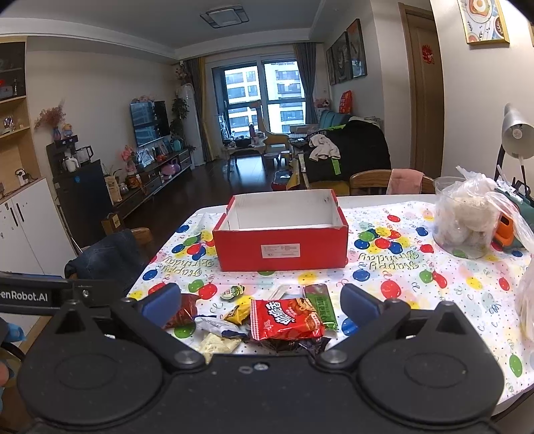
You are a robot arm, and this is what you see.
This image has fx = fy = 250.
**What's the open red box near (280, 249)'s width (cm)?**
27.8 cm

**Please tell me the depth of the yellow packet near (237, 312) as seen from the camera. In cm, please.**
41.5 cm

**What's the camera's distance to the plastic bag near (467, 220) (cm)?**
44.6 cm

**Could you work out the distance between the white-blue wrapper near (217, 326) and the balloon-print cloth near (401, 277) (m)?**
0.382 m

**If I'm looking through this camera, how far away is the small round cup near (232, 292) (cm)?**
48.3 cm

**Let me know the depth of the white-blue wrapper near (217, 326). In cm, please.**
36.9 cm

